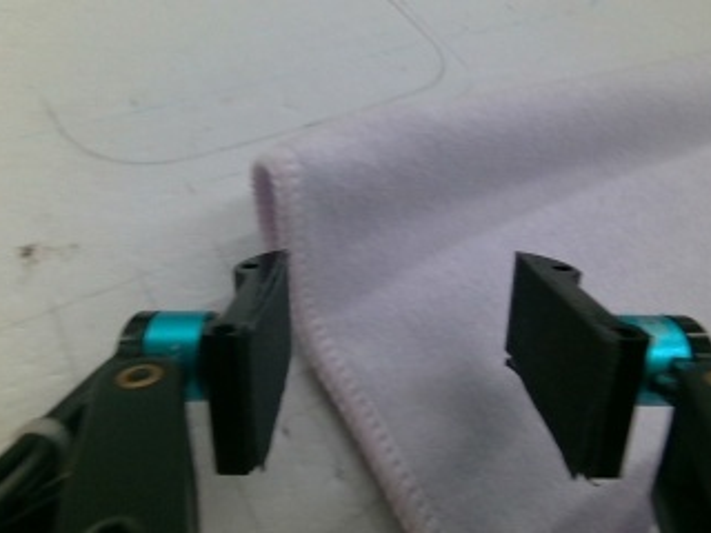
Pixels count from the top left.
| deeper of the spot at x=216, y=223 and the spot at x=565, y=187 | the spot at x=565, y=187 |
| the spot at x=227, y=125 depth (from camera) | 15.1cm |
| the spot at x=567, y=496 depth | 10.3cm |
